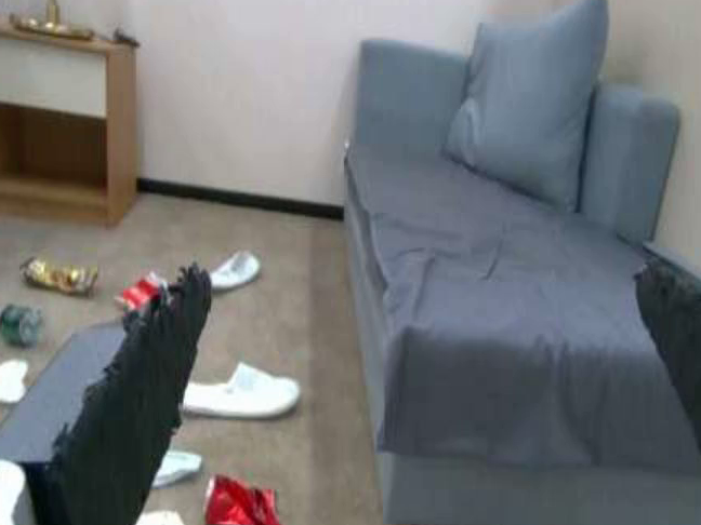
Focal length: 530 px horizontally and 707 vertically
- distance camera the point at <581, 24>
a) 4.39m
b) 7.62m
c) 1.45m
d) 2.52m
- c
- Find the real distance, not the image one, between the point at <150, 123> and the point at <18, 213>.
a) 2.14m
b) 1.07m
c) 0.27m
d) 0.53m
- d
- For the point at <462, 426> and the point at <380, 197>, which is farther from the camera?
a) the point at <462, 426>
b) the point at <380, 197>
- b
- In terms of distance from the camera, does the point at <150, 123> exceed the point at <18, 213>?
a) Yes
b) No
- a
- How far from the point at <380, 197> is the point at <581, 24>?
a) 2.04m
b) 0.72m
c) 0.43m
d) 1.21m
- b
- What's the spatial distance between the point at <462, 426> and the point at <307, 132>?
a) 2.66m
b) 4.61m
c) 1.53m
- c
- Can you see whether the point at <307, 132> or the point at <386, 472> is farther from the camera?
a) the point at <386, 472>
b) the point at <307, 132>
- b
